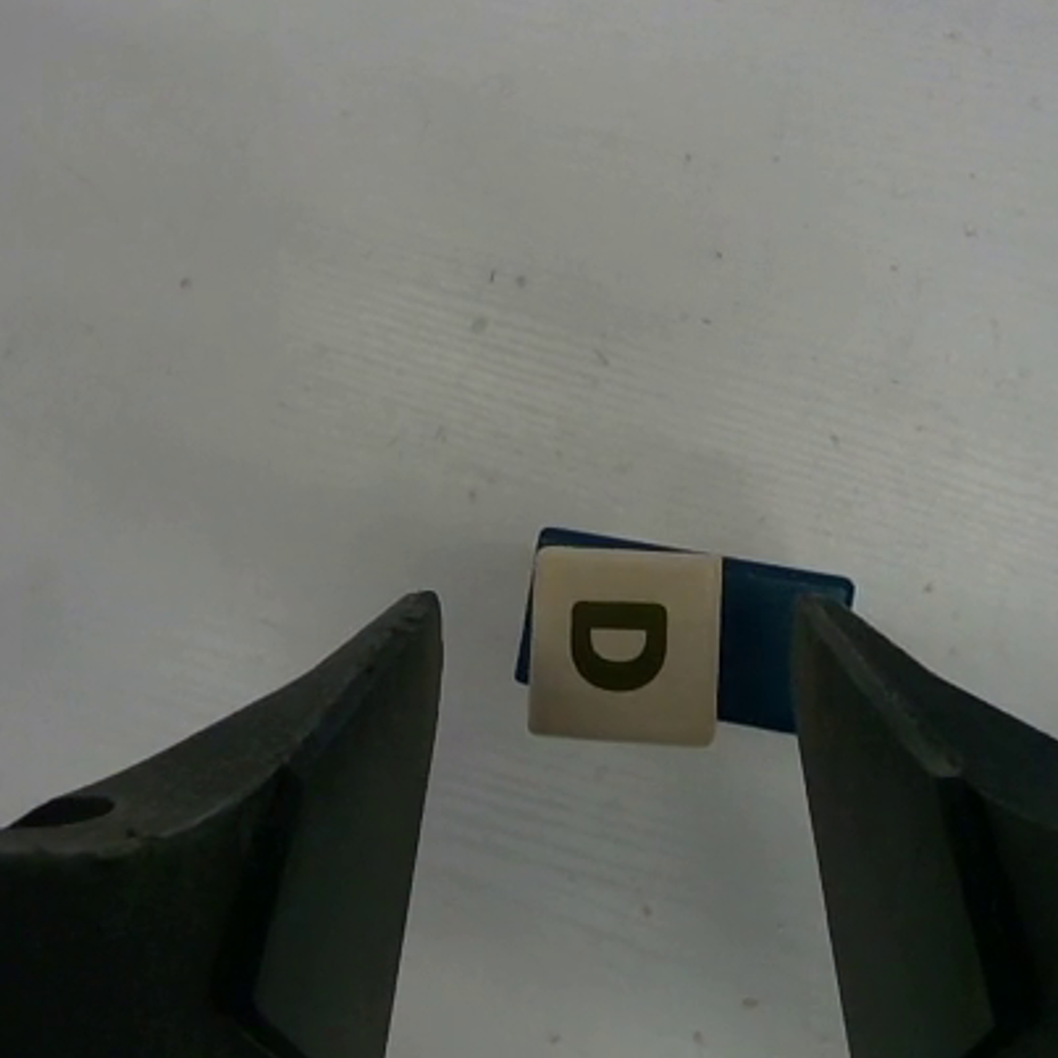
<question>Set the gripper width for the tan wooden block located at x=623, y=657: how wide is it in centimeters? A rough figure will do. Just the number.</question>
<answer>3</answer>
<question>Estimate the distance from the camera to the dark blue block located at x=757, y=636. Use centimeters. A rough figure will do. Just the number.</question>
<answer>18</answer>
